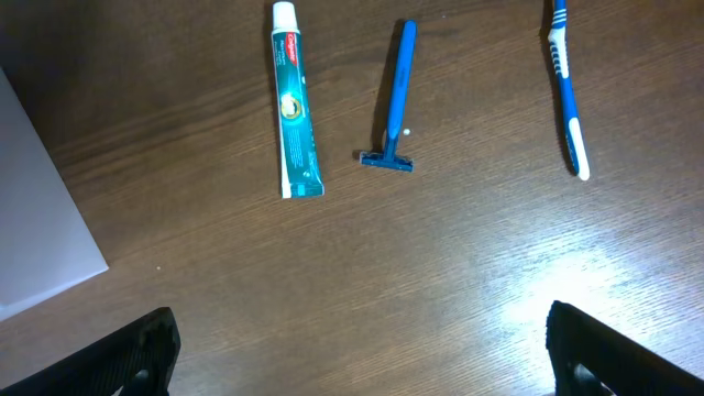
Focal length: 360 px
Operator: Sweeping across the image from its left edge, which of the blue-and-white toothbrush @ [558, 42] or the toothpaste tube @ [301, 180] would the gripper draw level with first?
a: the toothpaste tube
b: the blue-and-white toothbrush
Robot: a
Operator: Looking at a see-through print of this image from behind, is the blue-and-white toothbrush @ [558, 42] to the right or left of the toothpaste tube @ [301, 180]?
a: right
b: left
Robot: b
